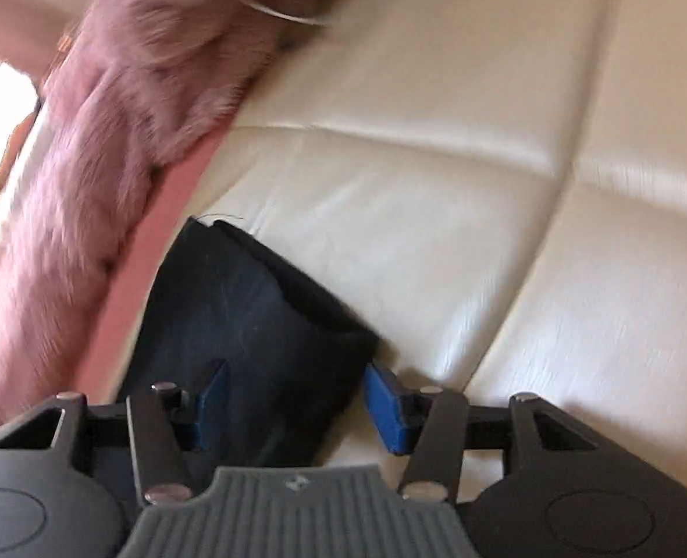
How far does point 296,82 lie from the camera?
304 millimetres

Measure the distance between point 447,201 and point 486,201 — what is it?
0.018 m

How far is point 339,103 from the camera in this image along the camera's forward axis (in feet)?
0.835

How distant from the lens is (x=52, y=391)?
1.430 ft

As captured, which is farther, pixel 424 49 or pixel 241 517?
pixel 424 49

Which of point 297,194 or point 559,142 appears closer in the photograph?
point 559,142

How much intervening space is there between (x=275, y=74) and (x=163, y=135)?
0.458ft

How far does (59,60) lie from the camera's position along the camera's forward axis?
1.565 metres

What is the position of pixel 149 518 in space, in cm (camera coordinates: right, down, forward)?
(-2.5, 3.3, 4.9)

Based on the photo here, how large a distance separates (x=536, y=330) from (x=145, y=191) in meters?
0.422

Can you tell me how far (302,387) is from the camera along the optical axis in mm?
174

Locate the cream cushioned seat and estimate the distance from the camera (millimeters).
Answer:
(506,165), 163 millimeters

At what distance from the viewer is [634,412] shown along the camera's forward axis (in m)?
0.103

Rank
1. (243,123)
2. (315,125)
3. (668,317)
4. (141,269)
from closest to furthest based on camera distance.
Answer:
1. (668,317)
2. (315,125)
3. (243,123)
4. (141,269)

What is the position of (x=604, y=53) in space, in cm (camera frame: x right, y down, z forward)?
(11.4, -9.4, 14.4)

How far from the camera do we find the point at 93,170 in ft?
1.308

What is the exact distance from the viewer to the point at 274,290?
21.6cm

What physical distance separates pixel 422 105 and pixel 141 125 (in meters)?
0.311
